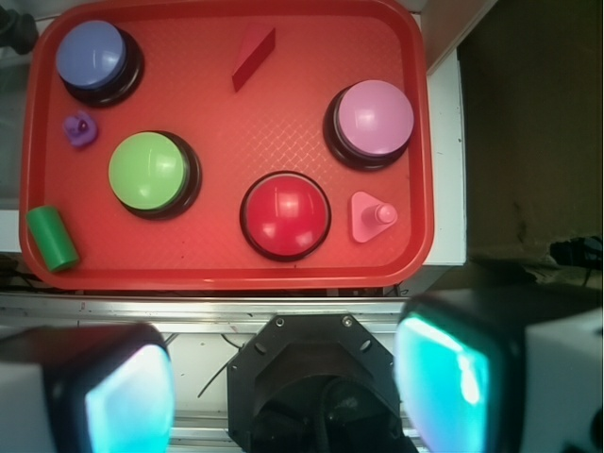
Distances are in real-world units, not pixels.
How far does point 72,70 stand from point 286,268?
27.8 centimetres

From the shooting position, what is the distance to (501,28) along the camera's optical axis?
29.3 centimetres

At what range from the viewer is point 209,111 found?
0.307 meters

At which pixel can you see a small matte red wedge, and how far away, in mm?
(253, 55), 289 mm

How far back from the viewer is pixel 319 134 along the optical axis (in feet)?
1.007

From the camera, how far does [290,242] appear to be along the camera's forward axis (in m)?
0.275

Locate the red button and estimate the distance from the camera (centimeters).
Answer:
(285,213), 27.1 centimeters

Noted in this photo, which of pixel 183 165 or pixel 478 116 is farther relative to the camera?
pixel 478 116

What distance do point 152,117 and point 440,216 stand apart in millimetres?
305

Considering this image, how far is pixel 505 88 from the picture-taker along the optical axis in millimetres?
304

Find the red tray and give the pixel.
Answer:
[237, 270]

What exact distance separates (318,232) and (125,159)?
7.14 inches

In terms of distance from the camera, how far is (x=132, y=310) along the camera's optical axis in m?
0.293

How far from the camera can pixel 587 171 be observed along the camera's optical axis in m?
0.226

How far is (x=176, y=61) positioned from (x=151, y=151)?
0.364ft

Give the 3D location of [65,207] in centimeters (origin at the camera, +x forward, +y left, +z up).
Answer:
(30.0, 22.2, 2.4)

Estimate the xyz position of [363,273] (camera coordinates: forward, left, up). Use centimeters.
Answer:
(29.3, -7.2, -4.0)

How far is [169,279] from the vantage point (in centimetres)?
28.8
